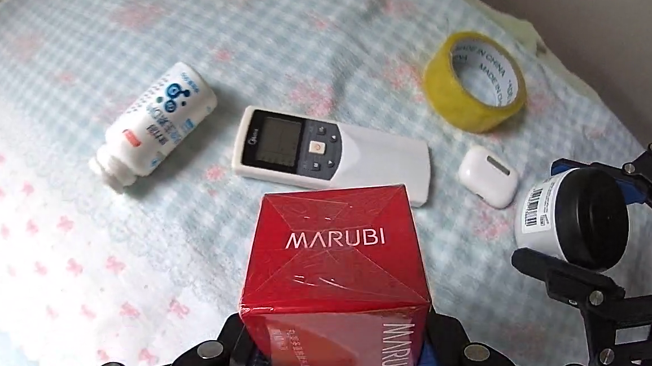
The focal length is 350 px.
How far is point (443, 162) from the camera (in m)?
0.31
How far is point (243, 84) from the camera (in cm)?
30.2
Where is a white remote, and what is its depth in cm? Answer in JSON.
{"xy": [334, 151], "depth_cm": 27.8}
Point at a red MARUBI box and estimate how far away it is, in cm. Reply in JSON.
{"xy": [334, 259], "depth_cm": 8.6}
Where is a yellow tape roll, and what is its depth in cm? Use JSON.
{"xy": [475, 78], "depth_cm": 34.4}
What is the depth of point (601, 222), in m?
0.16
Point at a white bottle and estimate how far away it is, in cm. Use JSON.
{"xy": [153, 129], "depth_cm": 23.8}
